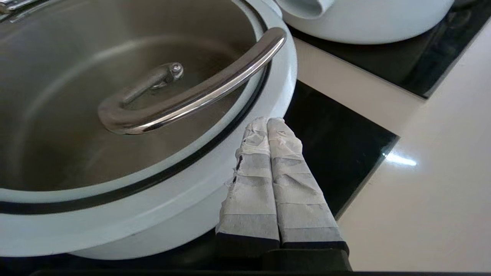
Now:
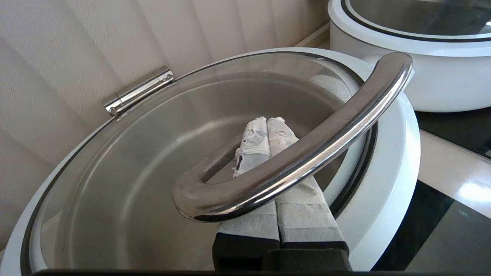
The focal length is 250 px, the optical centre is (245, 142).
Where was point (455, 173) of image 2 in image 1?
[364, 96]
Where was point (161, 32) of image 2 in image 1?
out of view
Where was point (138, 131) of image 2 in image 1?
[36, 32]
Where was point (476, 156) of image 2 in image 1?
[382, 83]
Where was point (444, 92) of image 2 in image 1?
[362, 22]
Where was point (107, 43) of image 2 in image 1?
out of view
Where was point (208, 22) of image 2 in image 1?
out of view
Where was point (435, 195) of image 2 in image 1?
[345, 114]
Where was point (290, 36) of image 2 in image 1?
out of view
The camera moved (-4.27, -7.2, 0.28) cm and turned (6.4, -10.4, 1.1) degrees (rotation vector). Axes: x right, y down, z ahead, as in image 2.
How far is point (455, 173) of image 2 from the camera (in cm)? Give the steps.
In image 1: (364, 96)
Lens distortion: small
Without the rotation = (364, 96) rotated by (-6.4, 10.4, -1.1) degrees = (422, 118)
Parallax in y = 118 - 173 = -55 px
Pixels from centre = 118 - 142 = -24 px
Depth = (focal length × move down - pixels from centre × move ahead) / parallax = (250 × (-7.2) - (-24) × 0.28) / (-55) = (-1800 - (-6.72)) / (-55) = -1793.28 / (-55) = 32.6 cm
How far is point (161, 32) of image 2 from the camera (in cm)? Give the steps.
In image 1: out of view, so can't triangulate
Estimated depth ≈ 38.1 cm
